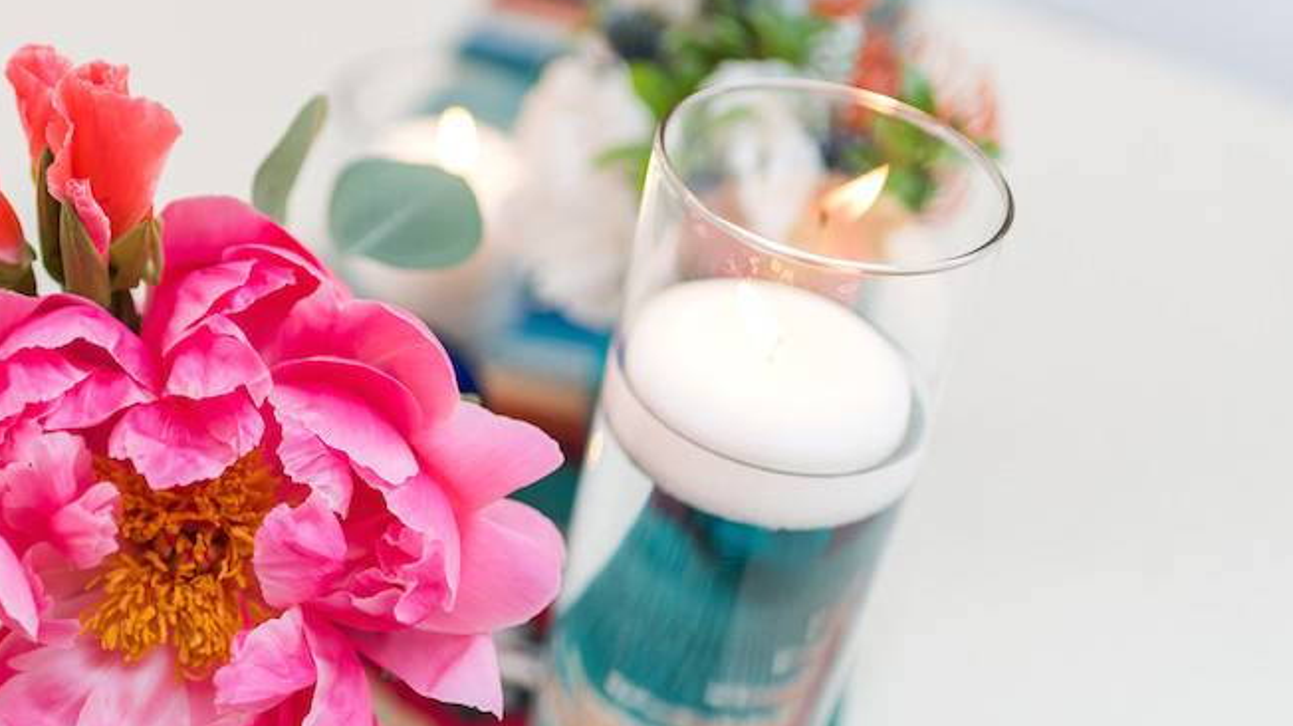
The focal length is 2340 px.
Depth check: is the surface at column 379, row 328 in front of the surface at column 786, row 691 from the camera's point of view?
yes
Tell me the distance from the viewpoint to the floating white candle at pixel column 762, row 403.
approx. 22.2 inches
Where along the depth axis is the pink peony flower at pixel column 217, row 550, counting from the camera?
approx. 20.4 inches
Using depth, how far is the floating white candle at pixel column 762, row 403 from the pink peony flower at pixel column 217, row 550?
approx. 5.5 inches
